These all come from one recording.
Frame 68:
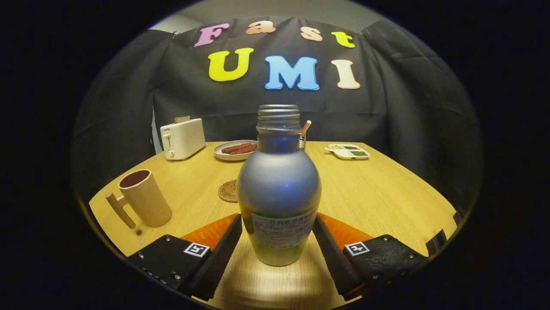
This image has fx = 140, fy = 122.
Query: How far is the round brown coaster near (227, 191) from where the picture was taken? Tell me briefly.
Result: Close to 11.3 inches.
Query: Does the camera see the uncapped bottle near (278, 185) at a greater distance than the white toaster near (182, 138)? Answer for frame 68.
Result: No
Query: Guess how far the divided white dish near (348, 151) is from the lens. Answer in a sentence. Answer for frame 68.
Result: I'd say 18.7 inches.
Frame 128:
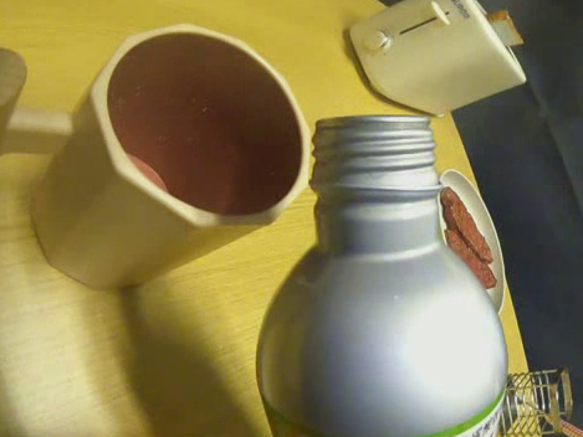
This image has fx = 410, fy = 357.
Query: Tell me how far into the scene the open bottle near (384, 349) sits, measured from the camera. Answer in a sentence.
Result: I'd estimate 2.8 inches.
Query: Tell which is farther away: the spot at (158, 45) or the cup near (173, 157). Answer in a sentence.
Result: The cup near (173, 157) is farther.
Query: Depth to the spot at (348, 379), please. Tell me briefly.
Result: Looks like 2.8 inches.
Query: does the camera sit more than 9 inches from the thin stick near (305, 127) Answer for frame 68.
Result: Yes
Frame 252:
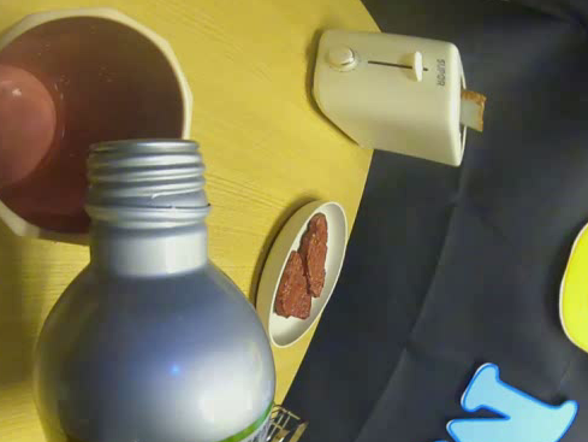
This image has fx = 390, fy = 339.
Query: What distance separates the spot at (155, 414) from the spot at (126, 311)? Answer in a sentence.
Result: I get 1.0 inches.
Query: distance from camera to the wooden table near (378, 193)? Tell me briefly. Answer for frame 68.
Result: Around 9.7 inches.
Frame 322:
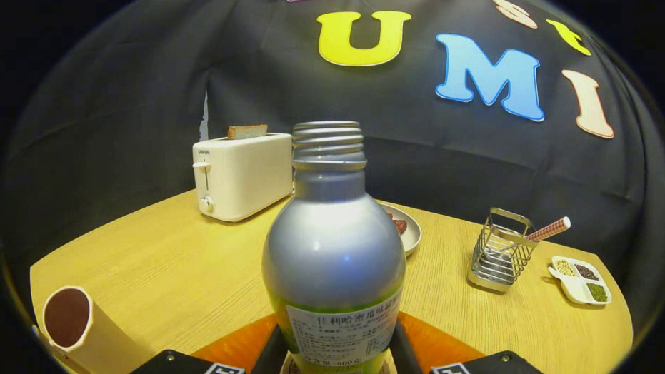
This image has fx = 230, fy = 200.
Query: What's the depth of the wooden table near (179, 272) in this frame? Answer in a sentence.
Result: I'd say 10.2 inches.
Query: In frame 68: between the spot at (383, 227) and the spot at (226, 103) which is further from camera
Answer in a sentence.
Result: The spot at (226, 103) is further away.
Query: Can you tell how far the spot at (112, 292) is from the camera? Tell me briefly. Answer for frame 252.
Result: Looks like 2.9 inches.
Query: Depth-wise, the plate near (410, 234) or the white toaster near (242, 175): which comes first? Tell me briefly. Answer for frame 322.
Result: The plate.
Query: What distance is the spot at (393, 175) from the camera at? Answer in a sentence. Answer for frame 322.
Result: I'd say 24.3 inches.
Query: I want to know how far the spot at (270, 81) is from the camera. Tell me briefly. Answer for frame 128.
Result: About 7.0 inches.
